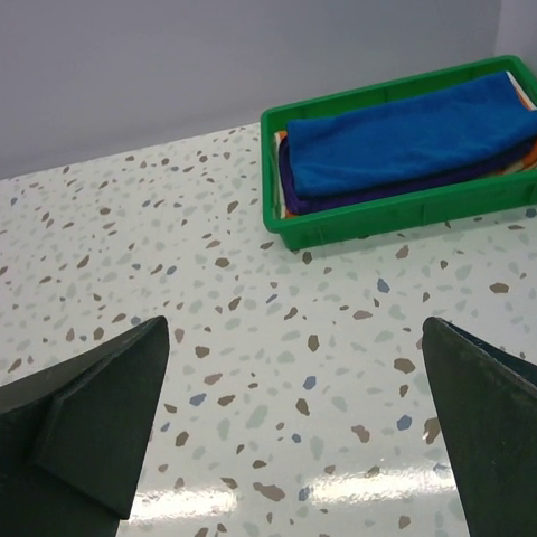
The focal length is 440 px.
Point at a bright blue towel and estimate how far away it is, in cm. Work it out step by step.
Position in the image: (452, 128)
Edges: (291, 164), (526, 109)
Size in pixels = √((526 − 291)² + (164 − 109)²) = 241 px
True size ≈ 30.1 cm
Distance = focal length × true size / size in pixels = 440 × 30.1 / 241 = 55.0 cm
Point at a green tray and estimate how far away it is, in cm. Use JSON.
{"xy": [502, 192], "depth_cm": 49.9}
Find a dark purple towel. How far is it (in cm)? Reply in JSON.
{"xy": [298, 206], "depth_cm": 53.3}
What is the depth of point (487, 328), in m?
0.446
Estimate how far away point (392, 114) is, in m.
0.595
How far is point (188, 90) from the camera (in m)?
0.744
